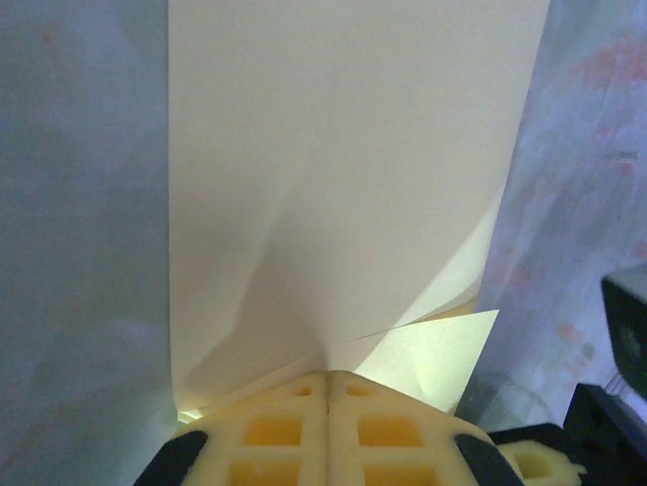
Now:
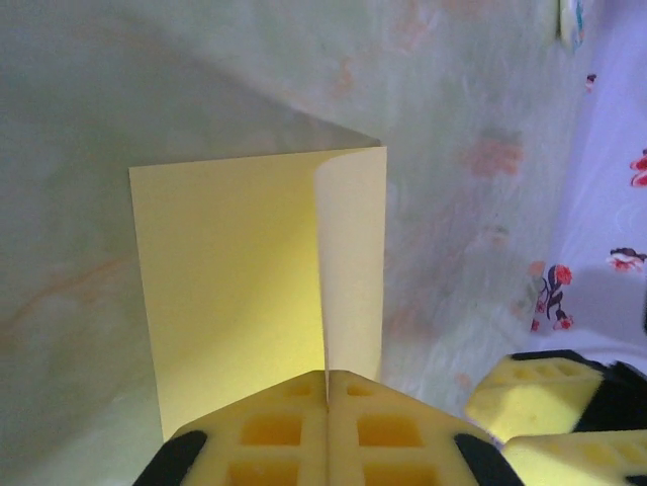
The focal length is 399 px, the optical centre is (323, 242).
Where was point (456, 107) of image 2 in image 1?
out of view
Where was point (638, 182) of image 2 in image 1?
out of view
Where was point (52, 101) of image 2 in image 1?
out of view
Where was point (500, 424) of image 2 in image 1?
out of view
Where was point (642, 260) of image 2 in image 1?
out of view
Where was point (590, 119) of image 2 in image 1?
out of view
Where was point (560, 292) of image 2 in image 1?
out of view
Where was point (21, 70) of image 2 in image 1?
out of view
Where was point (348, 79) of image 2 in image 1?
out of view
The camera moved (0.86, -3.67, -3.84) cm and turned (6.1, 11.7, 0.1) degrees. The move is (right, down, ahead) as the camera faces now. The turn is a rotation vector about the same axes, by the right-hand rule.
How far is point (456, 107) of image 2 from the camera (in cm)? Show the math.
In image 1: out of view, so can't triangulate
Depth ≈ 20.4 cm
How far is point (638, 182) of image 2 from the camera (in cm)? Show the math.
In image 1: out of view, so can't triangulate
Depth ≈ 55.8 cm
